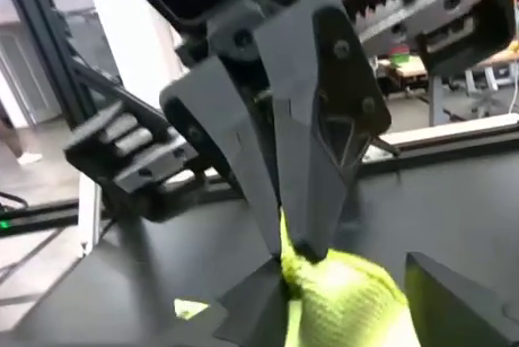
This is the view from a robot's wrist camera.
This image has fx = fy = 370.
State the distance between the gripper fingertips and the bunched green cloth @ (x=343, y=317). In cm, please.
1.7 cm
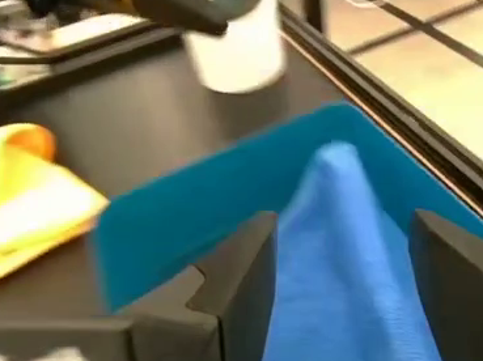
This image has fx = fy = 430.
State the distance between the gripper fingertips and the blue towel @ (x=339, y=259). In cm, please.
15.7 cm
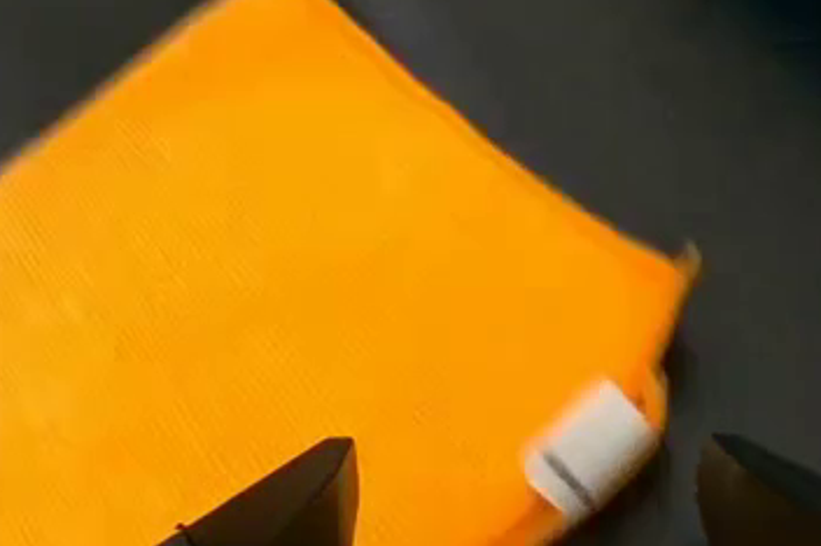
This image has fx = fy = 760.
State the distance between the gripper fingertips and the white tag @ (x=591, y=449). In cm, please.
2.3 cm
